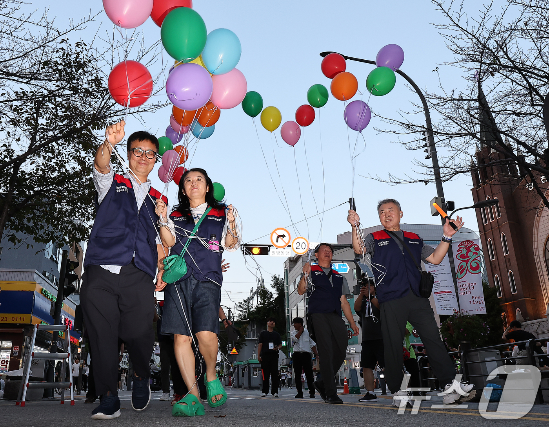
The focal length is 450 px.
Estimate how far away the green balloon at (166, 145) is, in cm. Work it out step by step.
Endpoints: (161, 136), (161, 155)
Actual size ≈ 31.5 cm
Size in the image = 155 - 136 = 19 px
Distance from the camera = focal length · actual size / size in the image = 450 · 31.5 / 19 = 746.1 cm
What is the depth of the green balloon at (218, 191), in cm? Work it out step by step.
Endpoints: (218, 182), (219, 201)
Actual size ≈ 29.6 cm
Size in the image = √((219 - 218)² + (201 - 182)²) = 19 px
Distance from the camera = focal length · actual size / size in the image = 450 · 29.6 / 19 = 701.1 cm
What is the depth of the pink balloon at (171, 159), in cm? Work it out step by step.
Endpoints: (172, 149), (172, 172)
Actual size ≈ 34.0 cm
Size in the image = 172 - 149 = 23 px
Distance from the camera = focal length · actual size / size in the image = 450 · 34.0 / 23 = 665.2 cm
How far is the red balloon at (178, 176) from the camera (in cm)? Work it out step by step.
Endpoints: (185, 167), (176, 184)
Actual size ≈ 27.3 cm
Size in the image = √((185 - 176)² + (184 - 167)²) = 19 px
Distance from the camera = focal length · actual size / size in the image = 450 · 27.3 / 19 = 646.6 cm
